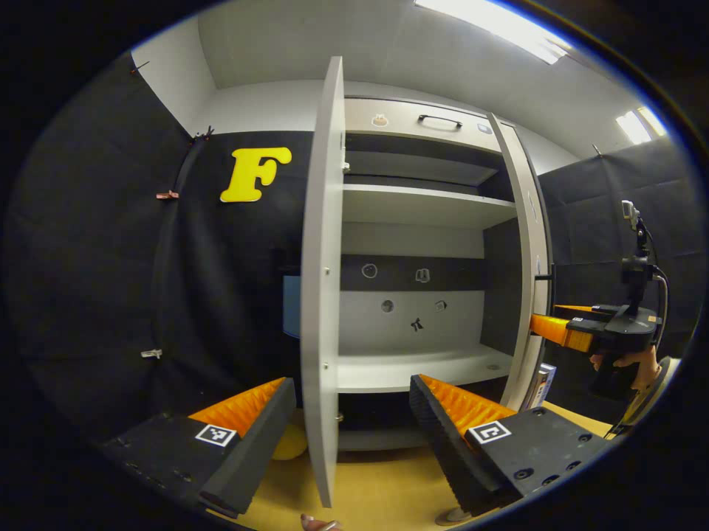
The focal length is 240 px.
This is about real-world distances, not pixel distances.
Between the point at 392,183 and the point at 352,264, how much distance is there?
320 mm

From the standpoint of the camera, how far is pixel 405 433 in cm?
43.4

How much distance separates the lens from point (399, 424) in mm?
478

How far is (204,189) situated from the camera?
2.479ft

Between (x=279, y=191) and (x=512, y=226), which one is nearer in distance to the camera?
(x=512, y=226)

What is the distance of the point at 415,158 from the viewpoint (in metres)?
0.560

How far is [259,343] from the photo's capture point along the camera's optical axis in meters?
0.743

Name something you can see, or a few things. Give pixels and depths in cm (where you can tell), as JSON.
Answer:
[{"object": "wooden table", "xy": [381, 487]}, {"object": "drawer", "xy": [425, 122], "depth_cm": 45.6}]

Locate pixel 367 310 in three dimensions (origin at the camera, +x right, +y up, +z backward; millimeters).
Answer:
(39, -153, -688)

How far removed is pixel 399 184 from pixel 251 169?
1.931ft

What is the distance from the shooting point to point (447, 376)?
44.5 cm

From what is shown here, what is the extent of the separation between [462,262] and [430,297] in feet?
0.557

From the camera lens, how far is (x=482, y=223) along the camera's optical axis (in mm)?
629

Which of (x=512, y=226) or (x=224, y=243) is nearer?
(x=512, y=226)

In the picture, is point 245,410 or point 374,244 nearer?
point 245,410

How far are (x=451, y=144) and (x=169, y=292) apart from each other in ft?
3.389

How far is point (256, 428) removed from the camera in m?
0.075

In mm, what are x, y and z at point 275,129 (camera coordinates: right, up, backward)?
(-374, 742, -908)
